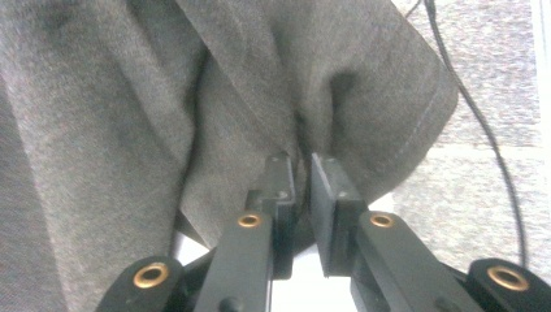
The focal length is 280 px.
[request] depth of the surface at 421,181
Reply in plain English.
[reply] About 74.8 centimetres from the camera.
[request] Say how far the surface at 485,33 is from the surface at 451,25. Reply in plain English.
[reply] About 8.9 centimetres, straight-line.
[request] Roughly how far is the surface at 513,194 from the surface at 421,181 in the actual scene? Reply in plain English.
[reply] The distance is about 22.1 centimetres.
[request] i need the depth for the surface at 485,33
Reply in plain English.
[reply] I'd say 76.8 centimetres.
[request] what is distance of the surface at 536,66 to the camera
Reply in plain English.
[reply] Around 73.9 centimetres.
[request] How far from the camera would you say the surface at 513,194 is? Reply in plain English.
[reply] Roughly 71.0 centimetres from the viewpoint.
